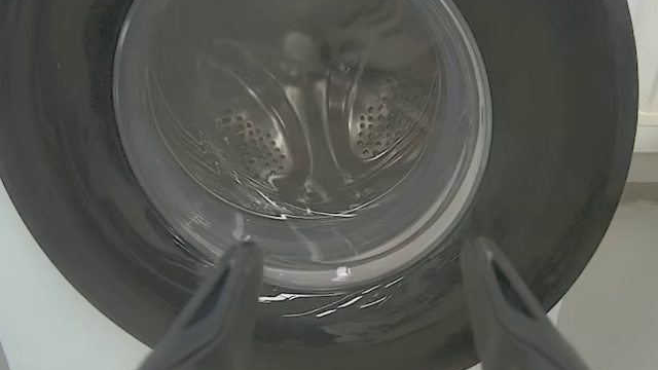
Input: How far does the camera sit from the steel drum at (296, 116) (cm)? Just the number.
Output: 47.5
Input: How far does the camera sit from point (290, 206) (cm)? Just the number.
Output: 50.9
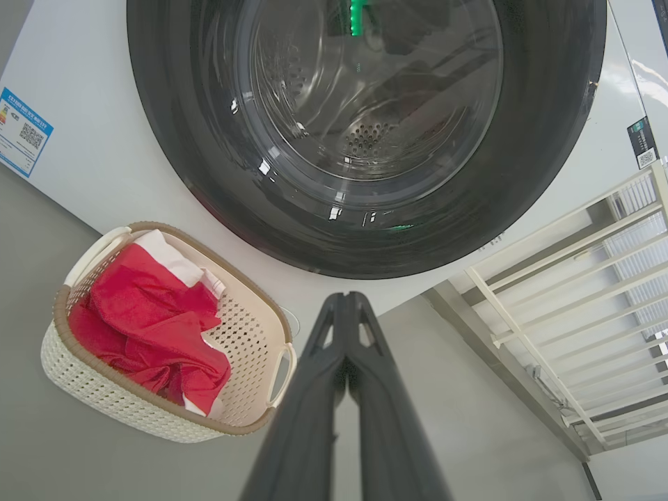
Input: How far does the camera sit from point (452, 326) (cm)? Just the number.
Output: 170.1
Input: How far does the camera sit from point (653, 364) (cm)? Just the number.
Output: 197.0
